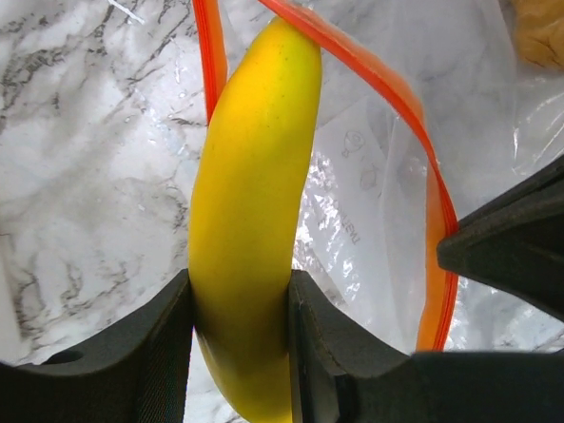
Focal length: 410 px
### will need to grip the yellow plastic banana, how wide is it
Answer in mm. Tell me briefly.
Roughly 31mm.

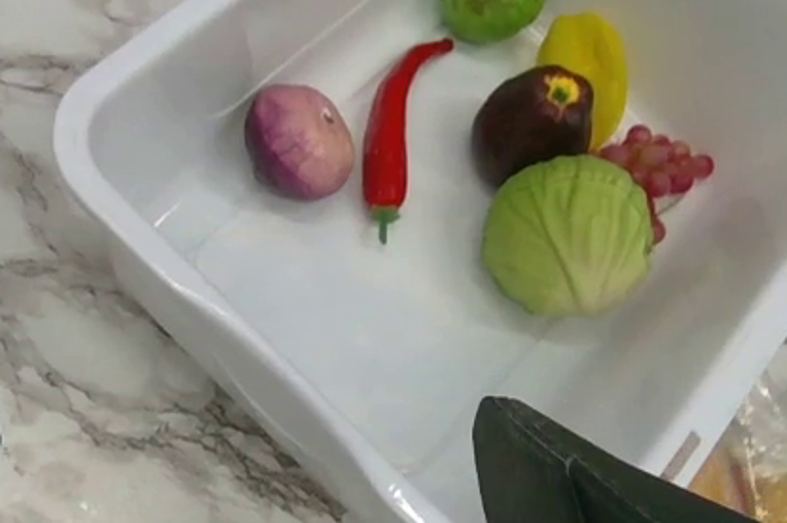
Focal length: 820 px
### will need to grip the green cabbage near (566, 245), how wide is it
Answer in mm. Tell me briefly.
Roughly 94mm.

